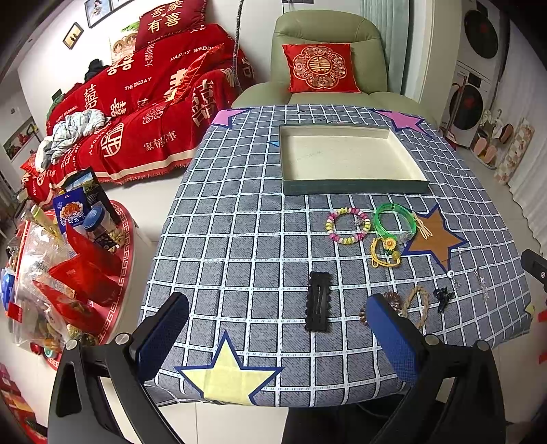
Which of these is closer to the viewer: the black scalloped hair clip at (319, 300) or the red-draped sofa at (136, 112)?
Going with the black scalloped hair clip.
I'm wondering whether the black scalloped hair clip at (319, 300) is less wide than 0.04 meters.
Yes.
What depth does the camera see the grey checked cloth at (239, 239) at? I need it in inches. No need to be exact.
About 12 inches.
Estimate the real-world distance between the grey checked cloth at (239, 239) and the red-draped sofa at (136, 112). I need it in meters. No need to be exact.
Somewhere around 1.46 meters.
